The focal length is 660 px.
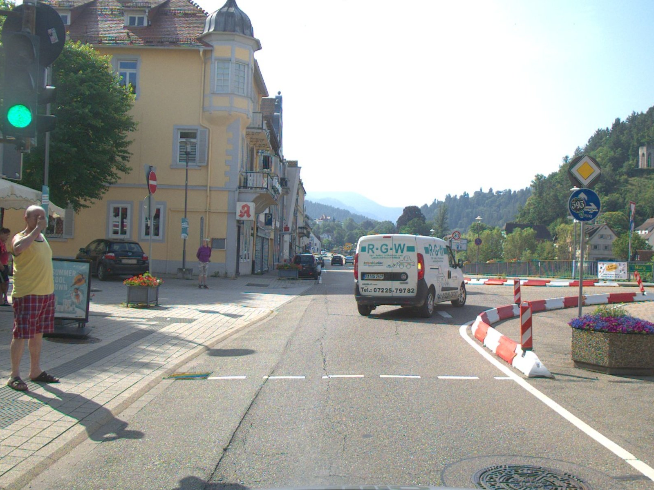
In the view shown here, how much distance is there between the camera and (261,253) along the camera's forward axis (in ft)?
151

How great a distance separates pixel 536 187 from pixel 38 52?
244 inches

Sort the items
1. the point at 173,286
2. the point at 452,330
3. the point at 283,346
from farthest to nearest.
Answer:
the point at 173,286 > the point at 452,330 > the point at 283,346

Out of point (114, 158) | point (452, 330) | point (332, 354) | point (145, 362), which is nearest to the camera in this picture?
point (145, 362)

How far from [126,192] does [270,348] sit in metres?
23.7

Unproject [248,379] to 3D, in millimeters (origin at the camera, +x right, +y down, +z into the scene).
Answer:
(-909, 1501, 7720)

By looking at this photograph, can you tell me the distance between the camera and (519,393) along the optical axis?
23.4 ft

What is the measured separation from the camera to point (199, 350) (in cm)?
1001

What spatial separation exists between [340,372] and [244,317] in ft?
22.6

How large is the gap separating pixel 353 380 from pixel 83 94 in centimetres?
2159

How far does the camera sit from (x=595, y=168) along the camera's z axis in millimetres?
11979

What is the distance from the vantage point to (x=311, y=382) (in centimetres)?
776

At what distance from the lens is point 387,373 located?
8151 mm

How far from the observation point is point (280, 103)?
6147 cm

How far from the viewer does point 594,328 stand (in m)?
8.61

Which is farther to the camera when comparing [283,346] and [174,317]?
[174,317]

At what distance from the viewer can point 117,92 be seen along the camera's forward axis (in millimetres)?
27524

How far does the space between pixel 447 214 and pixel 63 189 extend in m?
26.9

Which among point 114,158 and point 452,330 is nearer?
point 452,330

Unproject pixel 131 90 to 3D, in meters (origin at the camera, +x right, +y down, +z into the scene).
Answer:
(-8.33, -6.30, 28.26)

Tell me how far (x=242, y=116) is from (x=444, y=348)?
23.3 meters

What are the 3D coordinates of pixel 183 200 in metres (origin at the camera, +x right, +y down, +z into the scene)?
(-6.86, -2.04, 31.71)

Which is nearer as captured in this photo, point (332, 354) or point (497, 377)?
point (497, 377)
